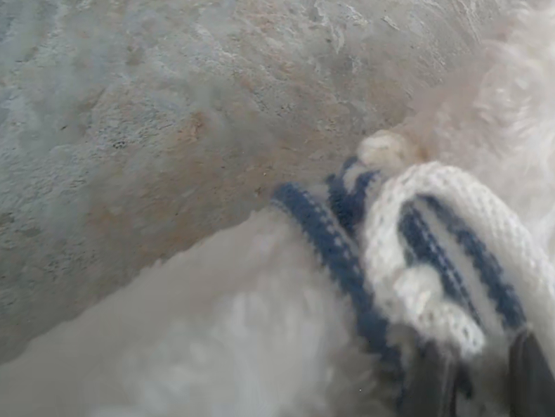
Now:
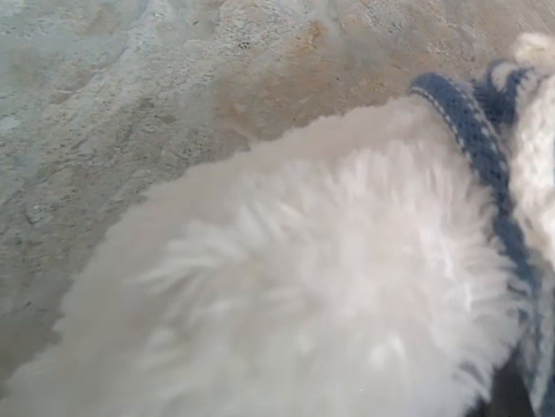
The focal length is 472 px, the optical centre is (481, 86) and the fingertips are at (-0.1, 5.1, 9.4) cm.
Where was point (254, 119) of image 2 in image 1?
[131, 219]
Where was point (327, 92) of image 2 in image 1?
[211, 182]
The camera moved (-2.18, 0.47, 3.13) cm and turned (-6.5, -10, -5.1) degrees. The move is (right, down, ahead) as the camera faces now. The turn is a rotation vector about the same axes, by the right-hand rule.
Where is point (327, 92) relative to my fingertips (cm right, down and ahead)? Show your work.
In image 1: (211, 182)
Lens distortion: small
Corrected for the turn = (211, 182) rotated by (6.5, 10, 5.1) degrees = (310, 103)
Shift in x = 310 − 327 = -17 px
Pixels from centre = 310 − 481 = -171 px
Depth = (focal length × move right − pixels from centre × move ahead) ÷ shift = (472 × (-2.18) − (-171) × 3.13) ÷ (-17) = (-1028.96 − (-535.23)) ÷ (-17) = -493.73 ÷ (-17) = 29.0 cm
Right of the camera = (x − centre x) × depth ÷ focal length = (327 − 481) × 29.0 ÷ 472 = -9.5 cm
Down from the camera = (y − centre y) × depth ÷ focal length = (92 − 86) × 29.0 ÷ 472 = 0.4 cm
Offset = (right, down, depth) − fingertips = (-9.5, 0.4, 29.0) − (-0.1, 5.1, 9.4) = (-9.4, -4.7, 19.6) cm
Would the fingertips close on that exact spot? no
